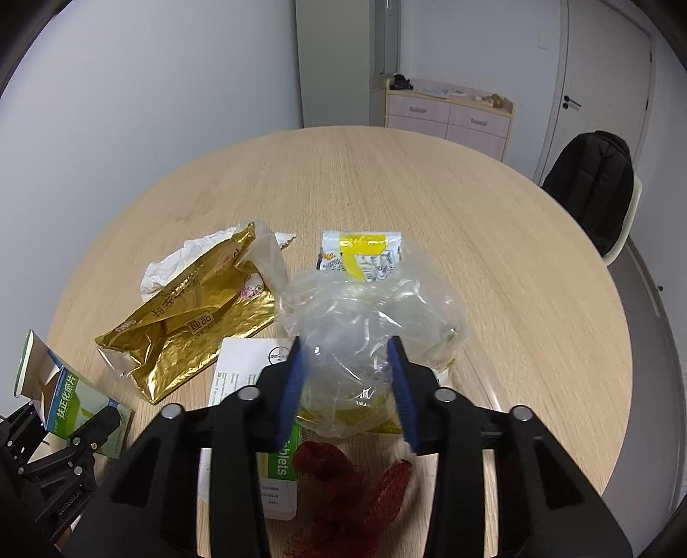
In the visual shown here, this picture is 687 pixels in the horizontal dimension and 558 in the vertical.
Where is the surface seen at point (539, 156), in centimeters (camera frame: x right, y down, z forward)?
(151.4, -97.4, 153.4)

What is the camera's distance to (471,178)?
365 millimetres

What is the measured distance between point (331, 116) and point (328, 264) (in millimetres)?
1265

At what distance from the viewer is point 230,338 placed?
0.164 metres

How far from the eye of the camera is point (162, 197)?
0.377 metres

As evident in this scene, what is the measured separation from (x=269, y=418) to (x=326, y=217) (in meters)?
0.246

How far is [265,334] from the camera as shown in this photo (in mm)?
188

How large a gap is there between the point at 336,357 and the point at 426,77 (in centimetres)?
210.2

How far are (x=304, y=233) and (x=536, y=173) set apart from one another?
2.246 meters

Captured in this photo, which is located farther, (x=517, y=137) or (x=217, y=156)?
(x=517, y=137)

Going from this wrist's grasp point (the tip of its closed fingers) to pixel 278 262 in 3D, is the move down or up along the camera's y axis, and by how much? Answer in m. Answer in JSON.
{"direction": "up", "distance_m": 0.049}

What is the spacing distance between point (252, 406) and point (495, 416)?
0.258ft

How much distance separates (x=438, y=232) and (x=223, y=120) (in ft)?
3.281

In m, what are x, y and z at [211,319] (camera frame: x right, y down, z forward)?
(-0.106, 0.031, 0.182)

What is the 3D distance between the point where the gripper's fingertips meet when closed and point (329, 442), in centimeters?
6.2

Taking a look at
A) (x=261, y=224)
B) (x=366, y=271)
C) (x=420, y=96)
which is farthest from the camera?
(x=420, y=96)

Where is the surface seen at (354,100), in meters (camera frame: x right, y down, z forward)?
(0.020, -0.876, 1.082)

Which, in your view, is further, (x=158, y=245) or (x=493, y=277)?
(x=158, y=245)

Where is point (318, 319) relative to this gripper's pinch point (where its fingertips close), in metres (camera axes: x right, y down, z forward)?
(-0.015, -0.018, -0.010)

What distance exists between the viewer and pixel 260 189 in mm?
349

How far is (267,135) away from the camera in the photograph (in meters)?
0.557

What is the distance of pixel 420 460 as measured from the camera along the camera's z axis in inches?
4.89

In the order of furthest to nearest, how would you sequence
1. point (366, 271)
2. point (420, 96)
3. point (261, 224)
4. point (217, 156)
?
point (420, 96), point (217, 156), point (366, 271), point (261, 224)

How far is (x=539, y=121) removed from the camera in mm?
1339

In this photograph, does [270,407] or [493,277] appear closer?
[270,407]

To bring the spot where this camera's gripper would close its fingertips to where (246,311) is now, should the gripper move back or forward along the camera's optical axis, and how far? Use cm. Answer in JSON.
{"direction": "forward", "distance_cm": 6.5}

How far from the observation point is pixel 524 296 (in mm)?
203
